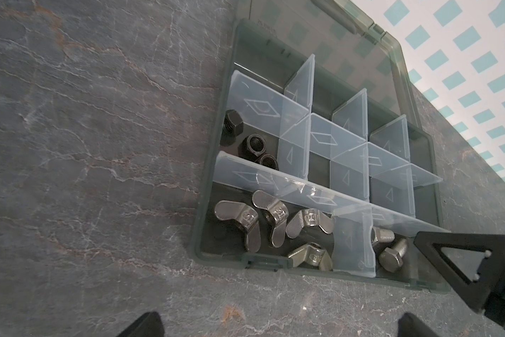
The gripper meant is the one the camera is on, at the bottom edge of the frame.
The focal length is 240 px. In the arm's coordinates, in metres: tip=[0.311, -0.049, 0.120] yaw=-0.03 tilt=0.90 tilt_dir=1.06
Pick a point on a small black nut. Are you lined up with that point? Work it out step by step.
Small black nut: pixel (252, 148)
Spot straight below the gripper: (201, 301)
Offset right in the image ~ 0.032 m
Offset up in the image ~ 0.126 m
Image right, in the arm's axes = (cos(yaw), sin(yaw)) = (cos(-0.03), sin(-0.03)) = (1.000, -0.030)
Image up, in the arm's axes = (-sin(yaw), cos(yaw)) = (0.030, 1.000)
Move = offset right * image right + offset up * image up = 0.032 * (1.000, -0.030) + 0.126 * (0.030, 1.000) = (0.036, 0.125) m
Target = tip + move = (0.311, -0.049) + (0.036, 0.125) = (0.347, 0.076) m
Length of the move = sqrt(0.036**2 + 0.125**2) = 0.130 m
Lined up (within 0.02 m)? 0.130 >= 0.02, so no
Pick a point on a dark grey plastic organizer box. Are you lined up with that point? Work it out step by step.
Dark grey plastic organizer box: pixel (355, 158)
Spot straight below the gripper: (201, 301)
Offset right in the image ~ 0.137 m
Offset up in the image ~ 0.127 m
Image right, in the arm's axes = (cos(yaw), sin(yaw)) = (cos(-0.03), sin(-0.03)) = (1.000, -0.030)
Image up, in the arm's axes = (-sin(yaw), cos(yaw)) = (0.030, 1.000)
Move = offset right * image right + offset up * image up = 0.137 * (1.000, -0.030) + 0.127 * (0.030, 1.000) = (0.141, 0.123) m
Target = tip + move = (0.311, -0.049) + (0.141, 0.123) = (0.452, 0.074) m
Length of the move = sqrt(0.141**2 + 0.123**2) = 0.187 m
Lined up (within 0.02 m)? 0.187 >= 0.02, so no
